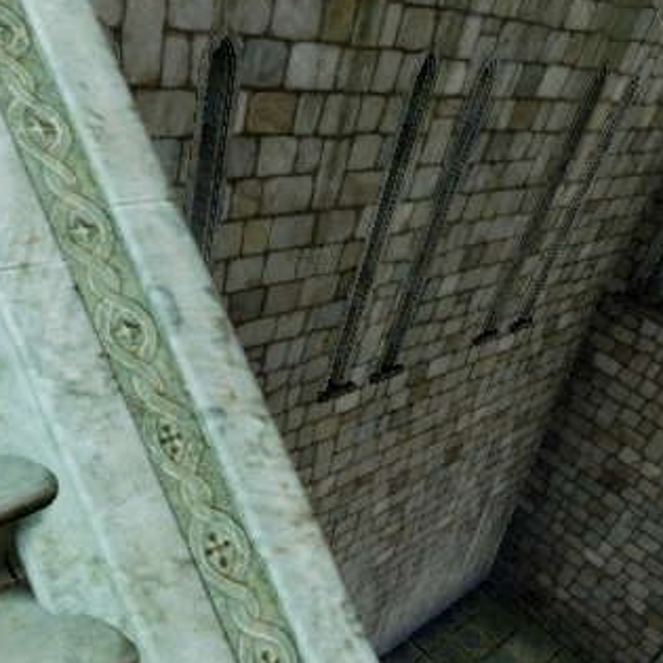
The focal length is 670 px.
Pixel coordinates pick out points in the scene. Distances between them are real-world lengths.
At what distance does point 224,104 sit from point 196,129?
29 cm

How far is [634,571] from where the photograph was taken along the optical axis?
43.2ft

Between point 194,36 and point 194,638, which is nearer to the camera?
point 194,638

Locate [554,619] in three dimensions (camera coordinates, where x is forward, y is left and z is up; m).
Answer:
(14.60, -4.96, -6.48)

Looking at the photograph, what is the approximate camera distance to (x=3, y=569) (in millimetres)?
1413

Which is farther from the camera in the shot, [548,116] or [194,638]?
[548,116]

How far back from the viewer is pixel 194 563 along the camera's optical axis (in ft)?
4.62

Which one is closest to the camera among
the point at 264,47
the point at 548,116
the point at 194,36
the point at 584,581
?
the point at 194,36

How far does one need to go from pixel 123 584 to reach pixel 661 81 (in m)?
10.5

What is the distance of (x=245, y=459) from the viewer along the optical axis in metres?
1.60

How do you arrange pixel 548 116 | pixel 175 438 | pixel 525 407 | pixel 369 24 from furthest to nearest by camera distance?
pixel 525 407 → pixel 548 116 → pixel 369 24 → pixel 175 438

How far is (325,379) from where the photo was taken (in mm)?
7771

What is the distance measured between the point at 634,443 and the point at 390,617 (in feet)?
18.4

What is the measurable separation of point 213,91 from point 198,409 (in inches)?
157

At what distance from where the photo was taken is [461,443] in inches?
445

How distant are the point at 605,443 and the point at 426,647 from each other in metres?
5.48

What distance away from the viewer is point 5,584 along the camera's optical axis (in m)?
1.38

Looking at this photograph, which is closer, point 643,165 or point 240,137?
point 240,137

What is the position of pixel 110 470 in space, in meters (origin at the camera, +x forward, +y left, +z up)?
(1.38, 0.48, -0.30)

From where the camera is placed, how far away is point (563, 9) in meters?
7.45

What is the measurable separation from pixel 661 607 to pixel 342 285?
34.0 feet

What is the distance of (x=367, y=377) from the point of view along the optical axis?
8.44 metres

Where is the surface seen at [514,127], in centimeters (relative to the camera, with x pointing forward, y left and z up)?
(793, -192, 210)
